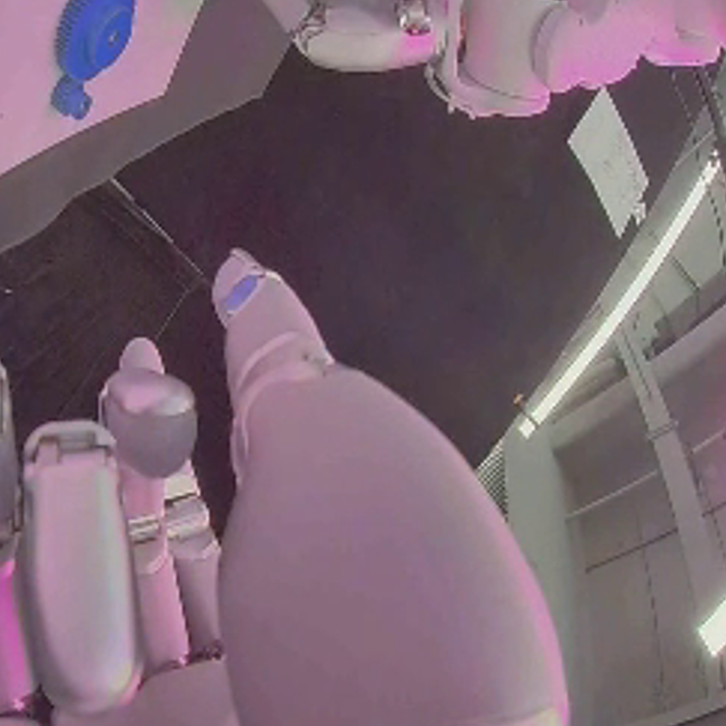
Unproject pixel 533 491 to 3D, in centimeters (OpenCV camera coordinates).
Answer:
(99.4, 55.7, 220.4)

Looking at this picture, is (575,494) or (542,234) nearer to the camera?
(542,234)

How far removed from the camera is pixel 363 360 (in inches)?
41.55

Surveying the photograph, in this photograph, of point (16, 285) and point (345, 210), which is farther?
point (345, 210)

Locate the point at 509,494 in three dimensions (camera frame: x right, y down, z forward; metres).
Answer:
(0.758, 0.510, 1.971)

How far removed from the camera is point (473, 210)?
1035 mm

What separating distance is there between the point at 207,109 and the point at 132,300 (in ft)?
1.36

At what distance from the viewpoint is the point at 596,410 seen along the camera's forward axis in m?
2.63

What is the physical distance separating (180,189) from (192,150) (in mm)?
83

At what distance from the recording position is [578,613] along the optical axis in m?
2.12

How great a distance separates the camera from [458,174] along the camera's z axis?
1008mm

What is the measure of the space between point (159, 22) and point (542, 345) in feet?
3.74

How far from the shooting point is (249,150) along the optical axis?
2.967ft

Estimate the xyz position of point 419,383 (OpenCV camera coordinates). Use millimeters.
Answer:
(156, 44, 1112)

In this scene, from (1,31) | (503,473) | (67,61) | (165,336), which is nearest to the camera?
(1,31)

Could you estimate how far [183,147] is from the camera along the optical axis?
86.6cm

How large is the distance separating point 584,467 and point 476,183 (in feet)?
7.64

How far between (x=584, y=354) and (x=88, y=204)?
244.6 cm

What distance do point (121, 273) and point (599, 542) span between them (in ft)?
9.61

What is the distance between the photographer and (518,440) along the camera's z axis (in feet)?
7.57

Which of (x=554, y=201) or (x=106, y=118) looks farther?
(x=554, y=201)

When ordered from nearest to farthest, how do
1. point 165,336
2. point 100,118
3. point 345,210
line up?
1. point 100,118
2. point 165,336
3. point 345,210

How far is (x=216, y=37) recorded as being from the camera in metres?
0.37
